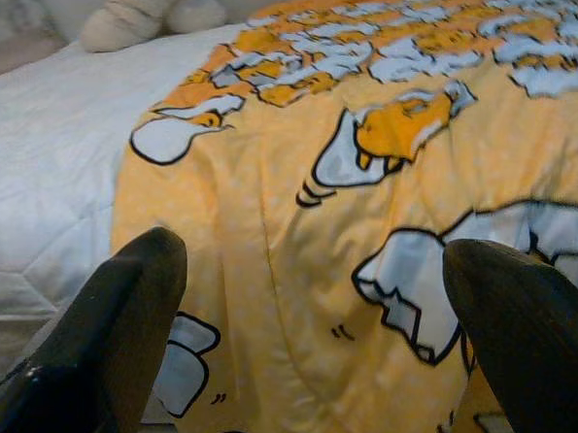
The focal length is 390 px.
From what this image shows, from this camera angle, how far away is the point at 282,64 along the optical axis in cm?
76.2

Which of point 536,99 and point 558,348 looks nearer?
point 558,348

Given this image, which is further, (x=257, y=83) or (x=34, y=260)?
(x=257, y=83)

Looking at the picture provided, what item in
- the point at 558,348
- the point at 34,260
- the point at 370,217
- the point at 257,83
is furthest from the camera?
the point at 257,83

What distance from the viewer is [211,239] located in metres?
0.37

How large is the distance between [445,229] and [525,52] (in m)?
0.41

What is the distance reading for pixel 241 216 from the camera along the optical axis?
14.75 inches

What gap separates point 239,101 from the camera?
23.26 inches

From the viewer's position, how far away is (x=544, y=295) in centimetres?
6.9

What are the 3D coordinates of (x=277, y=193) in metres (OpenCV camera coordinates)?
(-0.011, -0.022, 0.379)

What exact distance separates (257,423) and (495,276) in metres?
0.39

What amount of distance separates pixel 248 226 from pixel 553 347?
31.5 cm

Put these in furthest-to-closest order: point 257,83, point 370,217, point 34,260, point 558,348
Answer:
1. point 257,83
2. point 34,260
3. point 370,217
4. point 558,348

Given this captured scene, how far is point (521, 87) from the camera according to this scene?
47.5cm

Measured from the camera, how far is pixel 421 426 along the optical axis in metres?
0.34

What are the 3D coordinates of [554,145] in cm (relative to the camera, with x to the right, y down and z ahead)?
(25.2, -6.8, 37.5)

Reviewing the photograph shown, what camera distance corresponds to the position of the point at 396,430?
0.34 meters

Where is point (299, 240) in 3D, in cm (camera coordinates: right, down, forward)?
(0.9, 2.1, 35.2)

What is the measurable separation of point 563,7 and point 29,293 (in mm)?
1047

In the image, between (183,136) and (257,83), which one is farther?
(257,83)

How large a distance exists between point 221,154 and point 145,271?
36.5 cm

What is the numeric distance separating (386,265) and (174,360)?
22.8cm

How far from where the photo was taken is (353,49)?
2.558 feet
